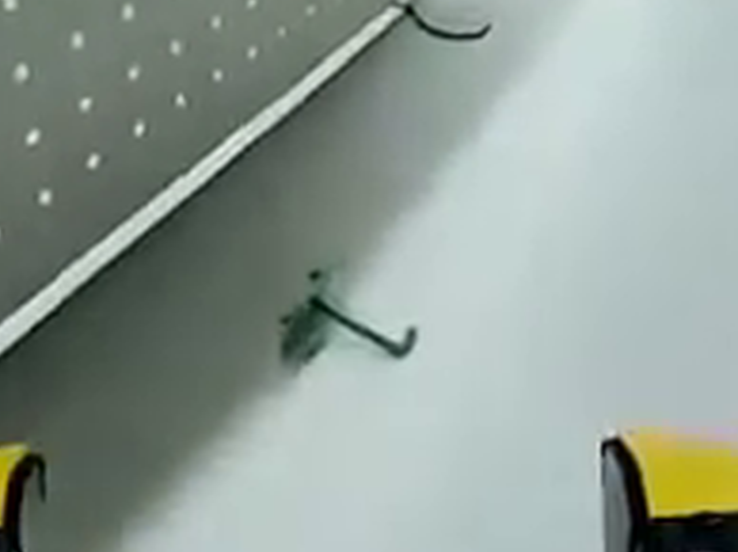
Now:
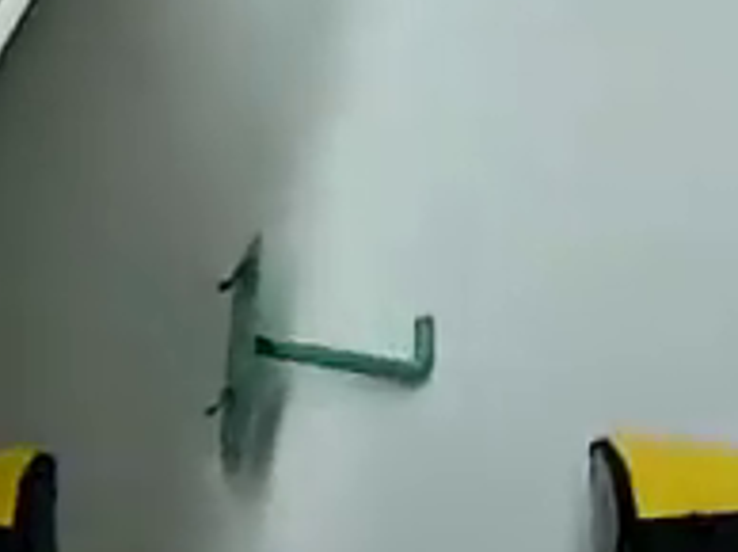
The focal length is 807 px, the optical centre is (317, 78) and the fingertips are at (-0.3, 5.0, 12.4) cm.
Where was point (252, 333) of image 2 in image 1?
[319, 301]
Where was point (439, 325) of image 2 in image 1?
[420, 333]
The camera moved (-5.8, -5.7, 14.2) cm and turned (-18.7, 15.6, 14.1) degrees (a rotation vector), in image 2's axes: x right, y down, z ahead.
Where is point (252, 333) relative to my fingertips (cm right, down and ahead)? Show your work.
Match in image 1: (319, 301)
Lens distortion: small
Corrected for the turn = (319, 301) rotated by (18.7, -15.6, -14.1) degrees = (121, 56)
Shift in y = 56 - 333 = -277 px
Pixels from centre = 56 - 78 = -22 px
Depth = (focal length × move down - pixels from centre × move ahead) / shift = (807 × (-5.7) - (-22) × 14.2) / (-277) = (-4599.9 - (-312.4)) / (-277) = -4287.5 / (-277) = 15.5 cm
Right of the camera ≈ -1.3 cm
Down from the camera ≈ 5.1 cm
From the fingertips = (right, down, depth) - fingertips = (-1.3, 5.1, 15.5) - (-0.3, 5.0, 12.4) = (-1.0, 0.1, 3.1) cm
Between the fingers? no
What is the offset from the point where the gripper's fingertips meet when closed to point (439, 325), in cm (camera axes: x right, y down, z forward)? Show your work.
Match in image 1: (420, 333)
Lens distortion: small
Corrected for the turn = (420, 333) rotated by (18.7, -15.6, -14.1) degrees = (224, 58)
Shift in y = 58 - 325 = -267 px
Pixels from centre = 58 - 78 = -20 px
Depth = (focal length × move down - pixels from centre × move ahead) / shift = (807 × (-5.7) - (-20) × 14.2) / (-267) = (-4599.9 - (-284)) / (-267) = -4315.9 / (-267) = 16.2 cm
Right of the camera ≈ 2.5 cm
Down from the camera ≈ 5.2 cm
From the fingertips = (right, down, depth) - fingertips = (2.5, 5.2, 16.2) - (-0.3, 5.0, 12.4) = (2.8, 0.2, 3.8) cm
Between the fingers? no
